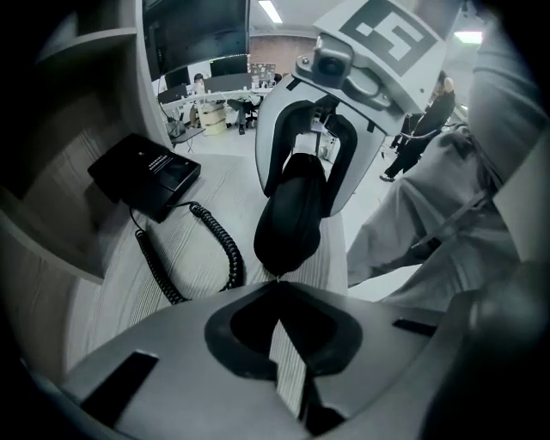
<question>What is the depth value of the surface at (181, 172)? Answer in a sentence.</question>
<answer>It's about 17.5 centimetres away.</answer>
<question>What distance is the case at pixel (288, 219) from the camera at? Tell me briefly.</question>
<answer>Looks like 9.4 centimetres.</answer>
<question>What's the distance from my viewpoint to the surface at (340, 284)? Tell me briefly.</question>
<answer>Estimated at 12.8 centimetres.</answer>
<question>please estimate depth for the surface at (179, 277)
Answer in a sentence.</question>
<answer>It's 11.7 centimetres away.</answer>
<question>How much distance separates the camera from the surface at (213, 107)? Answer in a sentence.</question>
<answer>I'd say 180.6 centimetres.</answer>
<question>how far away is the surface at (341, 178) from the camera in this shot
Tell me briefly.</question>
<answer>Somewhere near 10.4 centimetres.</answer>
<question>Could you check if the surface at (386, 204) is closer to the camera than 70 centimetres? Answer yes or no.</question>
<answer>yes</answer>
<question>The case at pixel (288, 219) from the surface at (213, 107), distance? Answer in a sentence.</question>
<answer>It comes to 289.9 centimetres.</answer>
